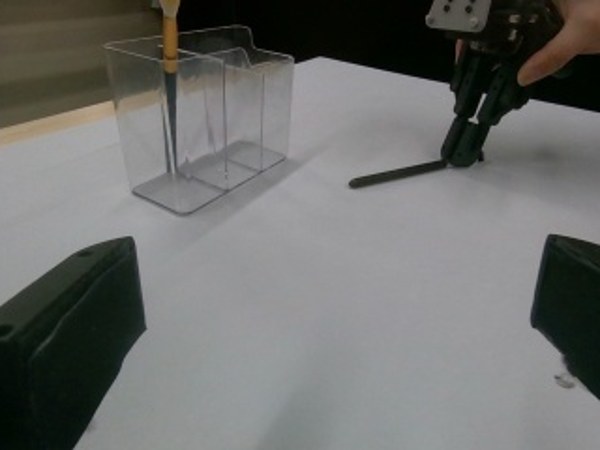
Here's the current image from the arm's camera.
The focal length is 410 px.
The stick at (396,173) appears at a camera distance of 34.2 centimetres.
Between the spot at pixel (162,293) and the spot at pixel (443,49), the object deeper in the scene is the spot at pixel (443,49).
From the stick at (396,173) to the spot at pixel (314,149) it is 8.4 centimetres.
Along the camera's viewing axis, the spot at pixel (42,179) is 30.1 centimetres out.
Relative to the camera, the spot at pixel (405,404) sits at a depth of 17.0 centimetres.
Looking at the spot at pixel (332,47) and the spot at pixel (274,342), what sits nearer the lens is the spot at pixel (274,342).
The spot at pixel (314,149) lies at roughly 38.4 centimetres from the camera.
Going straight from the spot at pixel (274,342) to the spot at pixel (405,404) covers 6.3 centimetres.
